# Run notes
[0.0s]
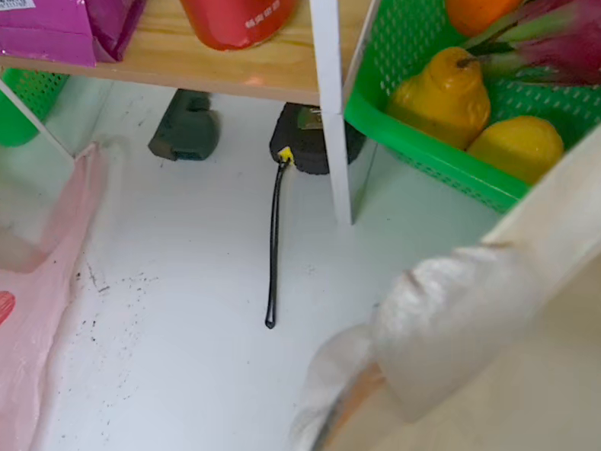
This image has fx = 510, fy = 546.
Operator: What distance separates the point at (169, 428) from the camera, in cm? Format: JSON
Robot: {"answer_cm": 39.1}
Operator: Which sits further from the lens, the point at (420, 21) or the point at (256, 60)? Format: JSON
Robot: {"answer": "point at (420, 21)"}
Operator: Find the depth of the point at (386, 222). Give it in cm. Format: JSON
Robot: {"answer_cm": 43.6}
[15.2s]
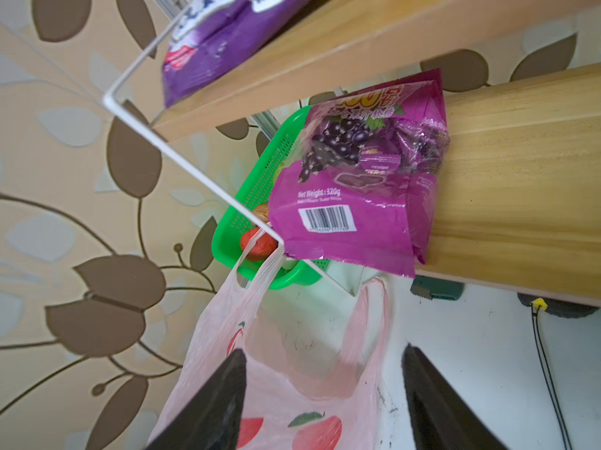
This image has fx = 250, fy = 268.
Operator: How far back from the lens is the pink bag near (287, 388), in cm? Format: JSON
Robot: {"answer_cm": 28.1}
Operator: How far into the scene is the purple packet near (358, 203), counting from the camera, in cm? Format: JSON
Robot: {"answer_cm": 17.9}
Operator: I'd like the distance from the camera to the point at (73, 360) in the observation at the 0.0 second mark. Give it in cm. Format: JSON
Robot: {"answer_cm": 42.2}
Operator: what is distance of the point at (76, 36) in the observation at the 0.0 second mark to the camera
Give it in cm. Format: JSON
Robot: {"answer_cm": 29.6}
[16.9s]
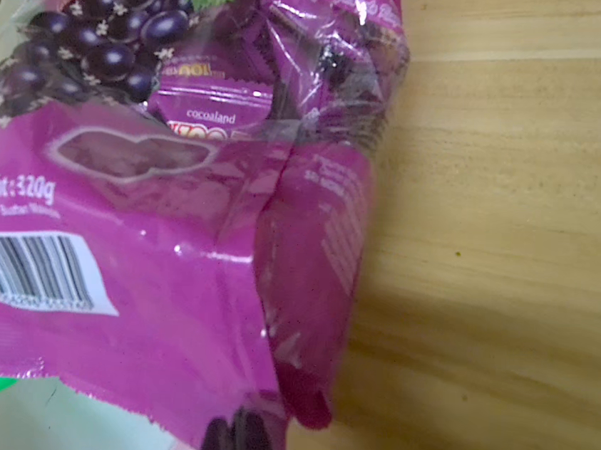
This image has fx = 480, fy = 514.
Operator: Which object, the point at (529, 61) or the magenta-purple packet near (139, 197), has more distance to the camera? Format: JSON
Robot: {"answer": "point at (529, 61)"}
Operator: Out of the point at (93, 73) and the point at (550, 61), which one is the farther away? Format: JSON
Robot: {"answer": "point at (550, 61)"}
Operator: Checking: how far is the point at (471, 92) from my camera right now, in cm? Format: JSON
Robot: {"answer_cm": 17.5}
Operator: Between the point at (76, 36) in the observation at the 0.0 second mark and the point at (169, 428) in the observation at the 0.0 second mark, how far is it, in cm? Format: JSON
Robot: {"answer_cm": 28.1}
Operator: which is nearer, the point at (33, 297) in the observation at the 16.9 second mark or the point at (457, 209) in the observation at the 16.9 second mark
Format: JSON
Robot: {"answer": "point at (33, 297) in the observation at the 16.9 second mark"}
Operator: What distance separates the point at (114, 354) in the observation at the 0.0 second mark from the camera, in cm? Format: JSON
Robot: {"answer_cm": 42.0}
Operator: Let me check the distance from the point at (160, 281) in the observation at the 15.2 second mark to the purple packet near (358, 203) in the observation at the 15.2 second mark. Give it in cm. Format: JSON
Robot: {"answer_cm": 45.8}
